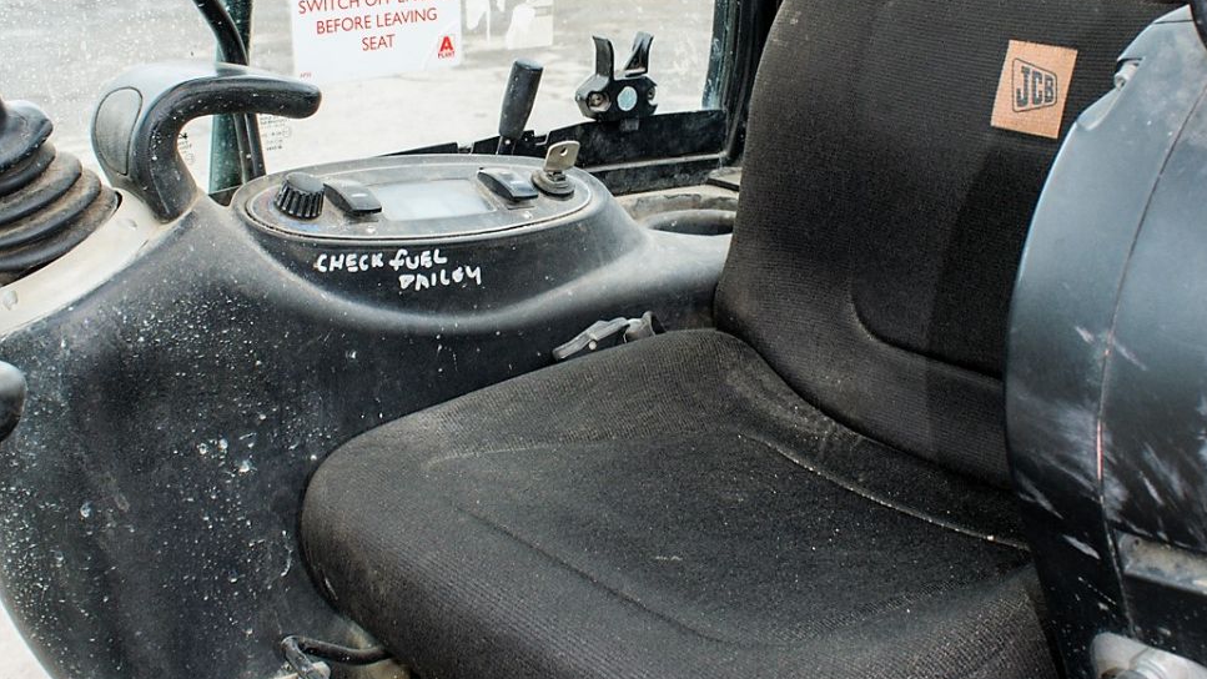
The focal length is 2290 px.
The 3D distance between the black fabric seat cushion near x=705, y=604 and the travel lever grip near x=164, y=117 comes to 0.5 m.
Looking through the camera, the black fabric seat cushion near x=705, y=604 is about 1.2 m away.
